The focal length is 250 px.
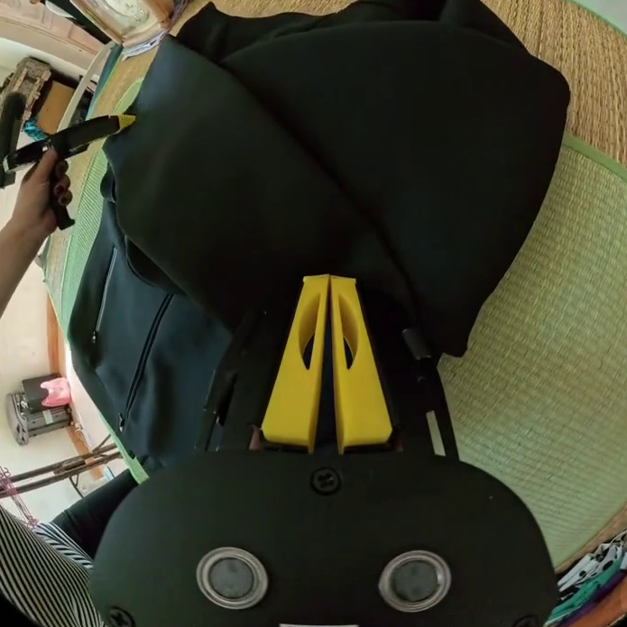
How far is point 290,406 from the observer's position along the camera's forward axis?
69mm

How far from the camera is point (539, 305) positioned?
0.446 feet

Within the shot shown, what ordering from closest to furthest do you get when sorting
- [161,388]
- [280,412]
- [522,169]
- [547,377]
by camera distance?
1. [280,412]
2. [522,169]
3. [547,377]
4. [161,388]

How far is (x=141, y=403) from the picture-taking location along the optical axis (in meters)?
0.33

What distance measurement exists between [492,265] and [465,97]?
0.10 meters

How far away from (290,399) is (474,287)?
122 millimetres

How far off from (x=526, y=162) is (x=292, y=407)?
0.17 metres

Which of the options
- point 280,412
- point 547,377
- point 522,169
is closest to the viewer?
point 280,412

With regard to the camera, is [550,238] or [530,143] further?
[550,238]

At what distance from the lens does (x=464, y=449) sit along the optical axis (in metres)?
0.17

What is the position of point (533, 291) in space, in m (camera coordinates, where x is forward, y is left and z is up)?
(0.137, -0.156, 0.011)

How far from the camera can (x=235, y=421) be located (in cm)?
6.5

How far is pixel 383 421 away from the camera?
6.5 cm

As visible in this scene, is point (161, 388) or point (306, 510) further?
point (161, 388)

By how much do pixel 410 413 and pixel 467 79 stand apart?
169 mm

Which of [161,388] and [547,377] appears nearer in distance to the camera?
[547,377]

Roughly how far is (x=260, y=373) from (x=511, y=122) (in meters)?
0.18

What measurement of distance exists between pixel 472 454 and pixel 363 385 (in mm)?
174

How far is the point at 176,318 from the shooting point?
0.884 feet

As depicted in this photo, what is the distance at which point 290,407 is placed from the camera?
69mm

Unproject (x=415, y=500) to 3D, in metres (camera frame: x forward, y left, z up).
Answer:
(0.043, -0.021, -0.040)

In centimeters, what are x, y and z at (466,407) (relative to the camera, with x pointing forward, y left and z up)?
(16.6, -11.6, -7.5)

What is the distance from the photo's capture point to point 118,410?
0.38 meters
